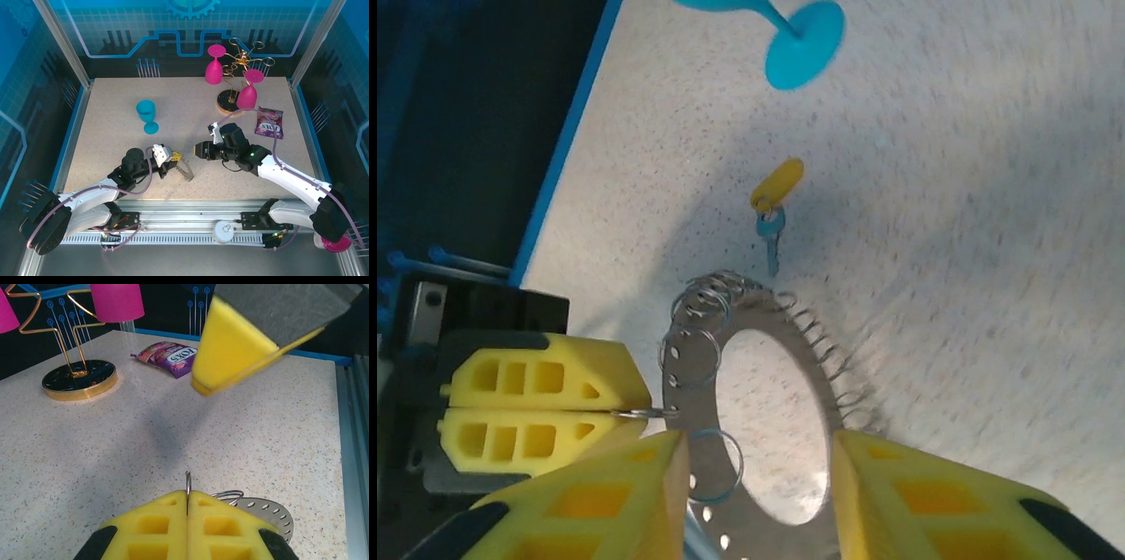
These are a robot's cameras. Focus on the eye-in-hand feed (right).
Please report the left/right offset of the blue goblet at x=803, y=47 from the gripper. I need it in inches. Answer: 1.4 inches right
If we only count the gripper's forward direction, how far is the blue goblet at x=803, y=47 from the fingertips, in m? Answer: roughly 0.329 meters
